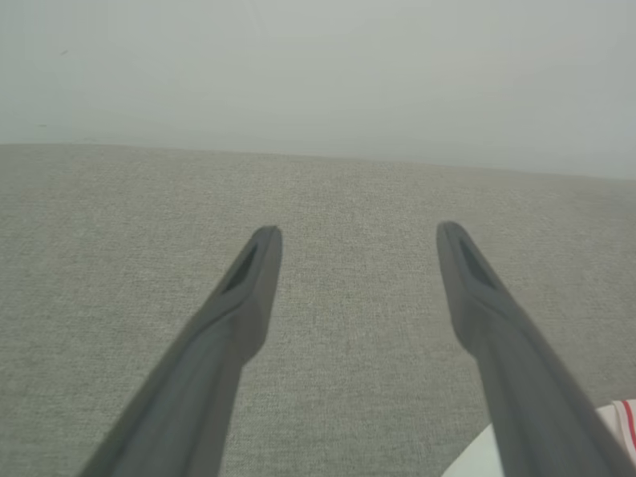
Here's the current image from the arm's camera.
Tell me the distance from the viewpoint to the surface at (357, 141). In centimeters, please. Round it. 62
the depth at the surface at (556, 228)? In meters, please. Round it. 0.34
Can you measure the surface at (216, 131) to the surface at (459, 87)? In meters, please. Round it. 0.38
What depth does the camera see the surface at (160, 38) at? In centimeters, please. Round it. 53
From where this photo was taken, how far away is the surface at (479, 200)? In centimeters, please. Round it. 38
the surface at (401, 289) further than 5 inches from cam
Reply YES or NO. YES.
